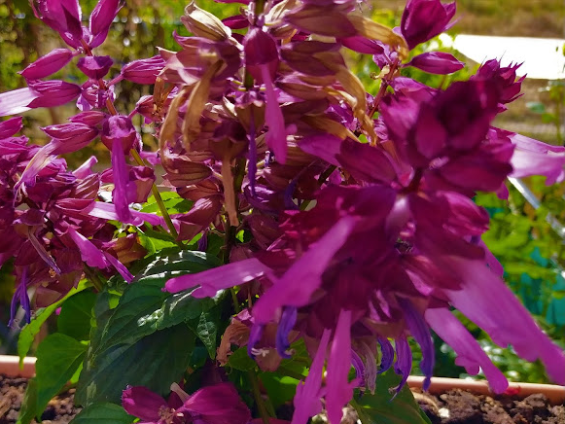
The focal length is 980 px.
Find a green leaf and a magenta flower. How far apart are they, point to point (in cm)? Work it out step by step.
Green leaf: at (37, 398), depth ~ 51.1 cm
Magenta flower: at (265, 76), depth ~ 34.3 cm
Difference in the image plane ~ 17.8 cm
Depth difference = 51.1 - 34.3 = 16.8 cm
Distance = sqrt(difference in the image plane**2 + depth difference**2) = sqrt(17.8**2 + 16.8**2) = 24.5 cm
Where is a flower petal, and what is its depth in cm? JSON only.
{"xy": [338, 370], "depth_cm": 33.6}
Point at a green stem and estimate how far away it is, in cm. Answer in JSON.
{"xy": [158, 201], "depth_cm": 44.3}
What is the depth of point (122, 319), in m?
0.405
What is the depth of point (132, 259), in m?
0.456
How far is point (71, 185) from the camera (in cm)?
42.6
